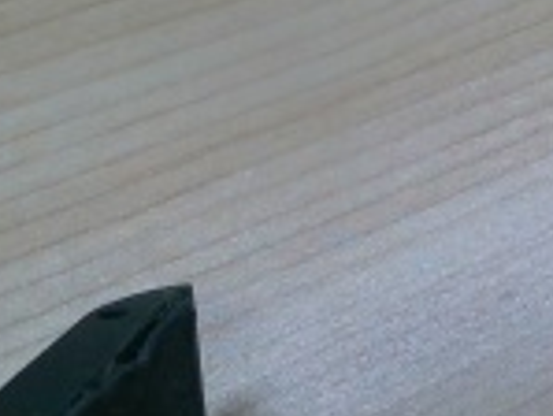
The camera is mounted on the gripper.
Depth to the spot at pixel column 243, row 46, please.
146 millimetres
Between the spot at pixel column 447, row 332 and the spot at pixel column 243, row 46, how far is it?
64 millimetres
Find the distance between the spot at pixel column 124, row 139 and the camera.
139 millimetres
Which of the spot at pixel column 135, row 24 and the spot at pixel column 384, row 150 is the camera farther from?
The spot at pixel column 135, row 24
Can you estimate how far the spot at pixel column 514, row 321 is from the spot at pixel column 135, row 24?
86 millimetres
Straight-line distance, the spot at pixel column 20, row 247 to the spot at pixel column 124, row 139?
23 millimetres
